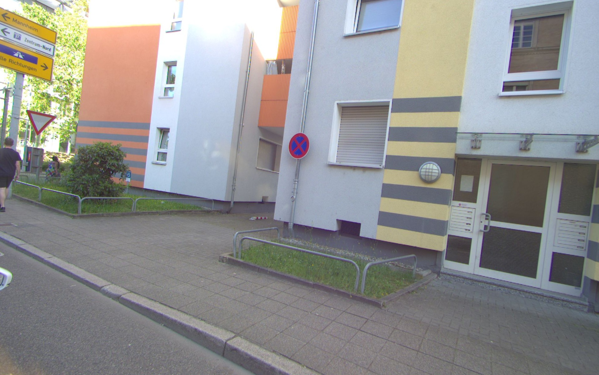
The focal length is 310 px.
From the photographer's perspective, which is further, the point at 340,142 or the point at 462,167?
the point at 340,142

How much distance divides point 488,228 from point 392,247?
1.76 metres

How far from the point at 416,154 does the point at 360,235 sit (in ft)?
6.78

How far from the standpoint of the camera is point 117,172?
941 cm

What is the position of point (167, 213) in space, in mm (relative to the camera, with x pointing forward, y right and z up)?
(10013, -4356, -555)

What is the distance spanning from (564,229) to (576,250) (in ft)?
1.16

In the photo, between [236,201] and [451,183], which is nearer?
[451,183]

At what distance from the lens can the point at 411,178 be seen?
6037 mm

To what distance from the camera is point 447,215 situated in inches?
224

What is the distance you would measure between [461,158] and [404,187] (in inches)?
46.9

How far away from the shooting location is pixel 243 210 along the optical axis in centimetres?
1327

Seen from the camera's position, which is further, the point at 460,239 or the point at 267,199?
the point at 267,199

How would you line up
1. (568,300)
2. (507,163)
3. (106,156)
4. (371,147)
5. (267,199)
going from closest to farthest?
(568,300), (507,163), (371,147), (106,156), (267,199)

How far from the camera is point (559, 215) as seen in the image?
17.1ft

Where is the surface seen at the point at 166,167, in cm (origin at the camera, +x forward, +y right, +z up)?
(1323, -579, 115)

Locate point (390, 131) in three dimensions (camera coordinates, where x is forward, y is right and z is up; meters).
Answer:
(6.28, 1.83, 1.27)

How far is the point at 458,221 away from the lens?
5.98 meters

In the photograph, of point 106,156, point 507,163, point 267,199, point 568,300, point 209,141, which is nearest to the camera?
point 568,300

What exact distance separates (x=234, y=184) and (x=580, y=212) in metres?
10.0

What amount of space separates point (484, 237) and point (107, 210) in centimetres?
947

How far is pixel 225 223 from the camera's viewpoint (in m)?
9.65

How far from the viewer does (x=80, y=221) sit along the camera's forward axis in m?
7.74

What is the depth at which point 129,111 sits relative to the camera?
47.1ft
